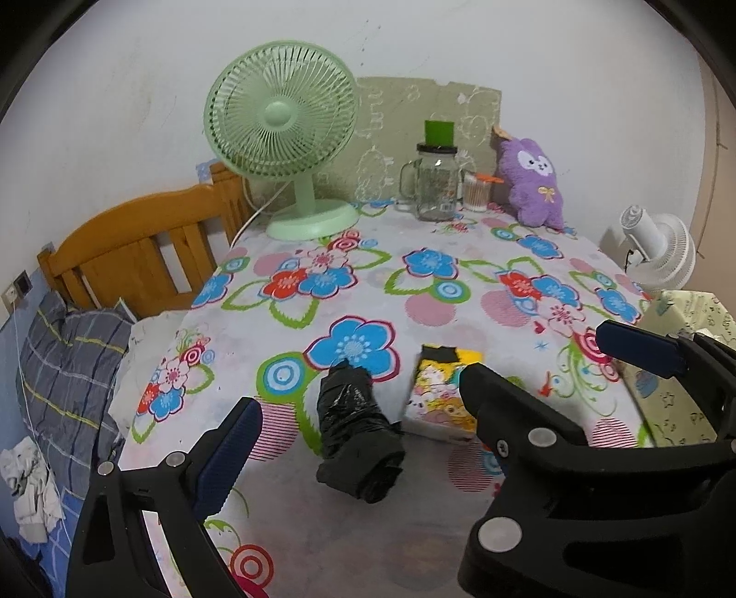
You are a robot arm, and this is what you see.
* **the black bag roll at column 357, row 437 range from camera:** 14.8 cm
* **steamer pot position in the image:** not in the image
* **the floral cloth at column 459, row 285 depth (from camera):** 32.8 cm
